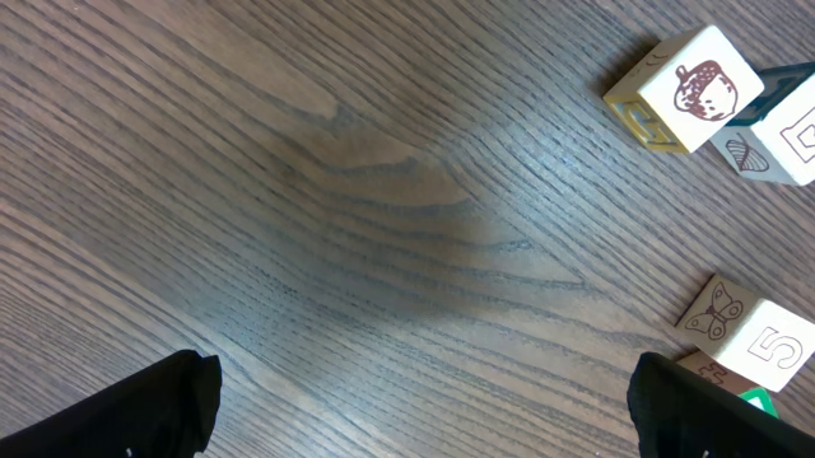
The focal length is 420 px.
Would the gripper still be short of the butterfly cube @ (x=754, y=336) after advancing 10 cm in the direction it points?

no

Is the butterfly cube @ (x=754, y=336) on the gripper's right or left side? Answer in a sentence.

The lateral correction needed for the butterfly cube @ (x=754, y=336) is to the right.

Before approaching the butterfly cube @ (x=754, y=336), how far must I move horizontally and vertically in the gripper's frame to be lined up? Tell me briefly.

You'd move 13.4 cm right and 3.4 cm down.

